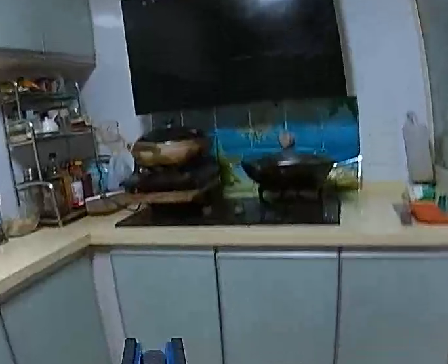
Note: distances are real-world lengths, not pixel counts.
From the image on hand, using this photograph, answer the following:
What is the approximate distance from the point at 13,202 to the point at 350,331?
1300mm

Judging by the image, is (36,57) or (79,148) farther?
(79,148)

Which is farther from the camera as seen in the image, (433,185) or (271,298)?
(433,185)

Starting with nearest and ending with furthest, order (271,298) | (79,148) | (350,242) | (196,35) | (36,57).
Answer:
(350,242) → (271,298) → (36,57) → (196,35) → (79,148)

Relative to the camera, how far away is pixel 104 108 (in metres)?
1.798

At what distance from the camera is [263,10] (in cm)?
143.3

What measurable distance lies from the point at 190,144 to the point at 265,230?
1.411 ft

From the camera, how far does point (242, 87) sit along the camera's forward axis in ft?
4.968

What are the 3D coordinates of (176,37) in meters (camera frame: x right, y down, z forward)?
(-0.170, -0.580, 1.537)

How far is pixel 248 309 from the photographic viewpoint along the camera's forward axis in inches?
46.25

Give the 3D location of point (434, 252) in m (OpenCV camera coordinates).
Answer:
(0.590, 0.166, 1.001)

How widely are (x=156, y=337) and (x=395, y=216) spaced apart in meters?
0.887

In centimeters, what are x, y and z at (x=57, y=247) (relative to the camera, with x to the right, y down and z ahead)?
(-50.9, 19.2, 115.4)

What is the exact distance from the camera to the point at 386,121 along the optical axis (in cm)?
150.4

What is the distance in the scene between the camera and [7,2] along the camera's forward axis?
4.011 feet

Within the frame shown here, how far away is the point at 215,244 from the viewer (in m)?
1.173

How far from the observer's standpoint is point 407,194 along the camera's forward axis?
141.7 cm

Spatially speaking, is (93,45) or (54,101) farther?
(93,45)

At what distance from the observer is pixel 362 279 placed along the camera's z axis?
1.069 m

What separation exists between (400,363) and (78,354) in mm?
1043

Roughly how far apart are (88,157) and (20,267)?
875 millimetres

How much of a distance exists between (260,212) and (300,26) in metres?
0.707

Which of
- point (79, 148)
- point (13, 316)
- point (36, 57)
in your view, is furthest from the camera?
point (79, 148)
